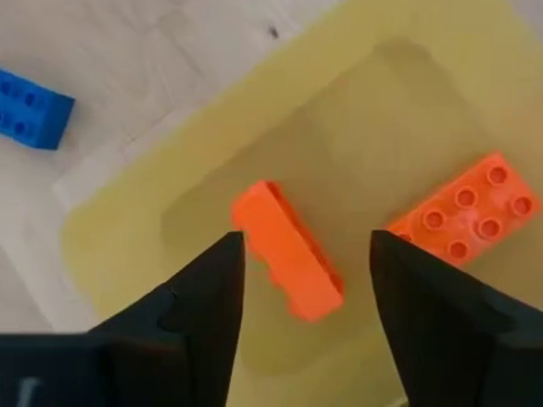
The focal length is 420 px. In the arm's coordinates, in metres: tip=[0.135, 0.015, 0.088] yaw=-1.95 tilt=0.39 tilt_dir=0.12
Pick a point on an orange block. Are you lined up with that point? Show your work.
Orange block: at (288, 249)
Going straight down, the gripper lands at: (327, 210)
Error right in the picture ≈ -0.015 m
Error up in the picture ≈ -0.014 m
Picture right, in the arm's axes = (cos(yaw), sin(yaw)) = (cos(-1.95), sin(-1.95)) = (-0.370, -0.929)
Picture up, in the arm's axes = (-sin(yaw), cos(yaw)) = (0.929, -0.370)
Move = error right × picture right + error up × picture up = -0.015 × (-0.370, -0.929) + (-0.014) × (0.929, -0.370) = (-0.007, 0.019) m
Goal = tip + move = (0.135, 0.015) + (-0.007, 0.019) = (0.128, 0.034) m
Length of the move = √((-0.007)² + 0.019²) = 0.02025 m
Lined up (within 0.02 m)? 0.02025 ≥ 0.02, so no
